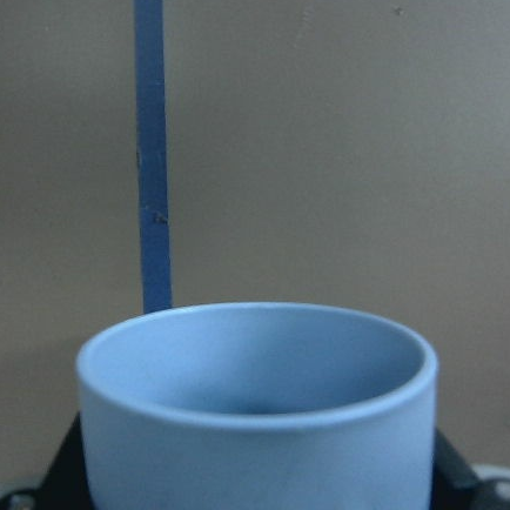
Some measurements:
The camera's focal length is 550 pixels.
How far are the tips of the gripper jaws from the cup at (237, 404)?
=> about 1.1 cm
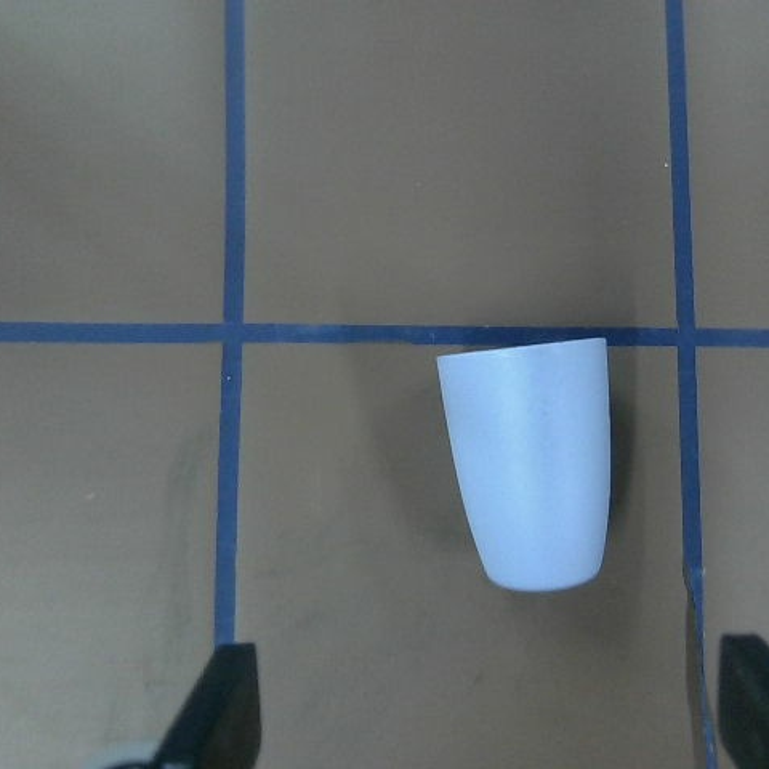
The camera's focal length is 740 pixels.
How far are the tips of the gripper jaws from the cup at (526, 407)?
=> about 16.6 cm
